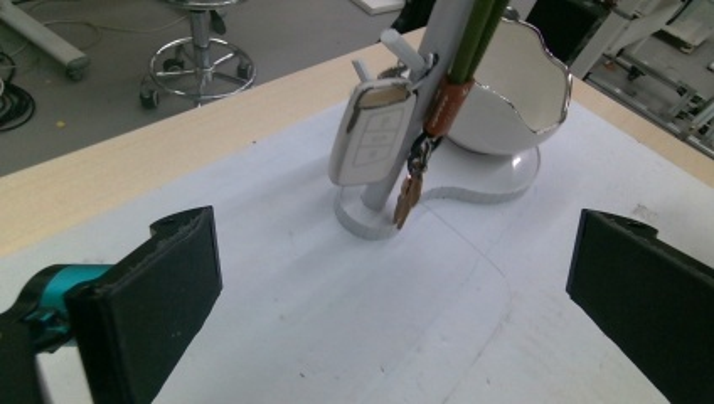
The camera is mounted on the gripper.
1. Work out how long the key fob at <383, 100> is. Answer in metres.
~0.065 m
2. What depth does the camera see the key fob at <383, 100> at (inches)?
~7.3 in
